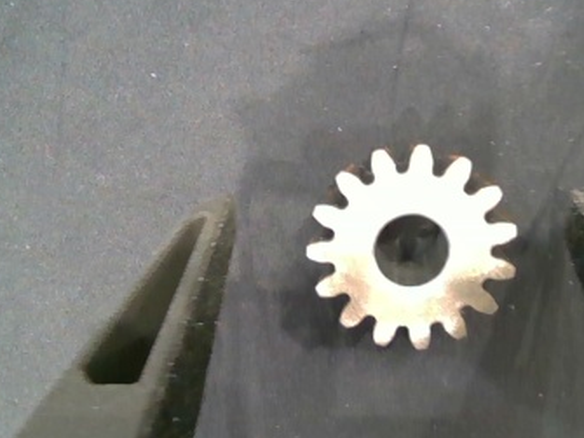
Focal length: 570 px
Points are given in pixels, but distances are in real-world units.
distance from point 156,208 to point 143,206 is roughly 0.003 m
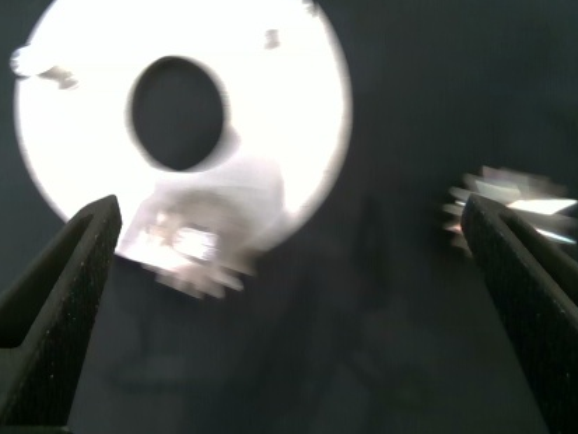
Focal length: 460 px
distance from point 209,311 to point 171,206 is roughly 0.057 m
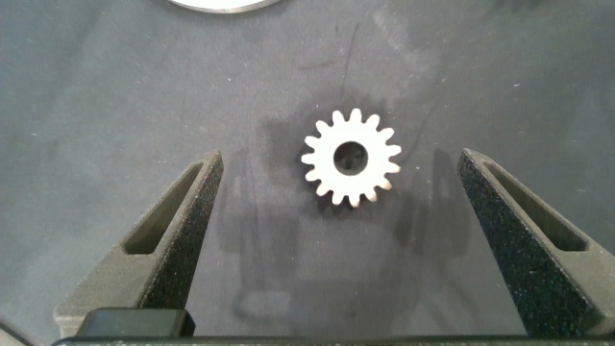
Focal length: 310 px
distance from point 48,187 to point 349,206 is roughly 0.168 m
